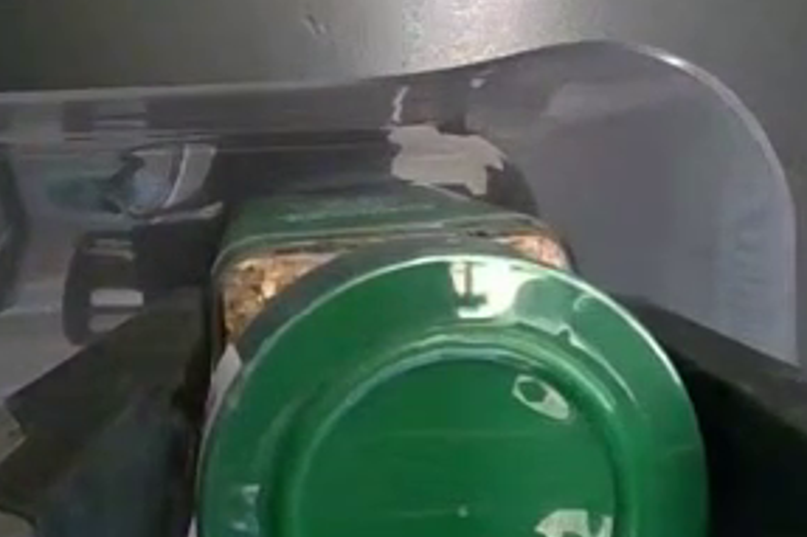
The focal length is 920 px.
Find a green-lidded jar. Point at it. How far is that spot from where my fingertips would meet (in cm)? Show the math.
Where the fingertips would meet: pixel (415, 332), depth ≈ 10.9 cm
Green-lidded jar: pixel (454, 465), depth ≈ 7.4 cm
Ahead = object depth − fingertip depth = 7.4 − 10.9 = -3.5 cm
Right of the fingertips ≈ 0.0 cm
Down from the fingertips ≈ 0.5 cm
Total distance = √(ahead² + right² + down²) = √((-3.5)² + 0.0² + 0.5²) = 3.5 cm
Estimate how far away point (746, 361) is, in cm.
8.6
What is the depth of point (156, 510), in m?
0.08
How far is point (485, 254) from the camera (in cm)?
7.7
